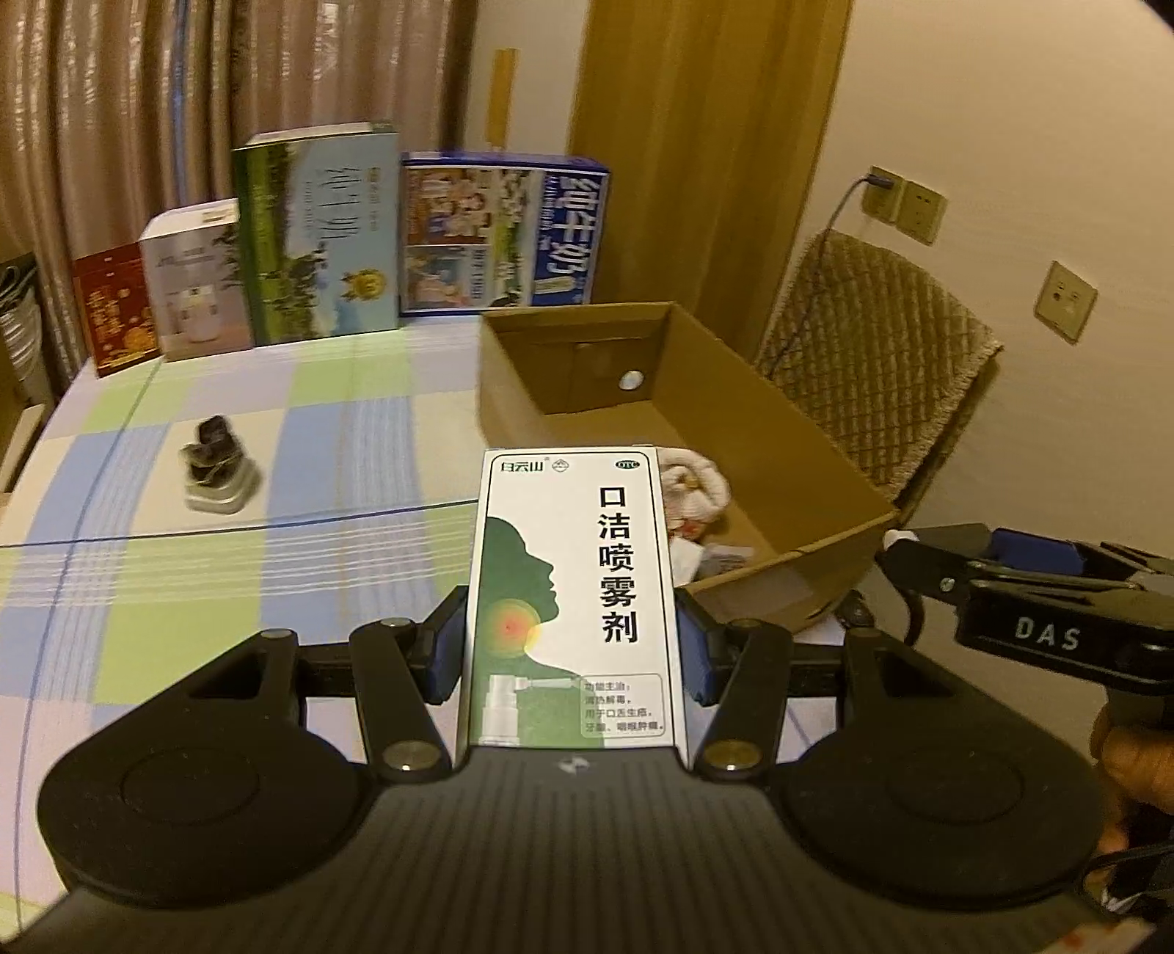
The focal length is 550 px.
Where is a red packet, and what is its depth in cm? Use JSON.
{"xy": [111, 339], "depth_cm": 51.2}
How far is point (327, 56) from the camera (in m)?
1.00
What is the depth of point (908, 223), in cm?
71.3
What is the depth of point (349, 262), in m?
0.60
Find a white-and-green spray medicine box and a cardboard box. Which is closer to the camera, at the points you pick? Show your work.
White-and-green spray medicine box: pixel (572, 654), depth ≈ 11.6 cm
Cardboard box: pixel (189, 246), depth ≈ 49.7 cm
Depths: 11.6 < 49.7
Answer: white-and-green spray medicine box
